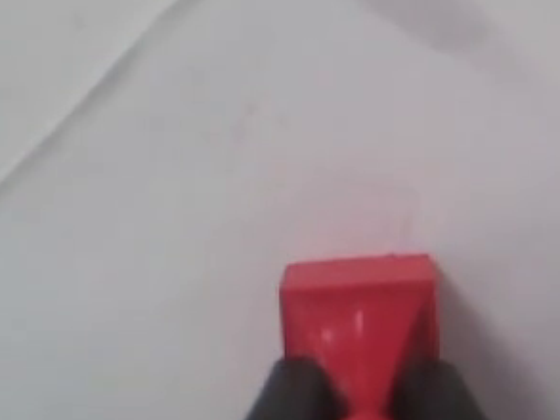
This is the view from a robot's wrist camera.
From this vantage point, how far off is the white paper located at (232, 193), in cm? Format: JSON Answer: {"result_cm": 14}
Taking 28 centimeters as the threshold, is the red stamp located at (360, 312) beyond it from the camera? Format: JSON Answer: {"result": false}
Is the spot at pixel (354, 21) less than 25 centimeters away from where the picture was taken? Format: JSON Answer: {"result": true}
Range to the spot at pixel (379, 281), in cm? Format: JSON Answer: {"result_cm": 12}
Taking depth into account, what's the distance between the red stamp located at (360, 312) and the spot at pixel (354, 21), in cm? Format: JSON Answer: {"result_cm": 4}
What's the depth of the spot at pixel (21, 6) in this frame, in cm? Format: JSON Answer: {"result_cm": 14}
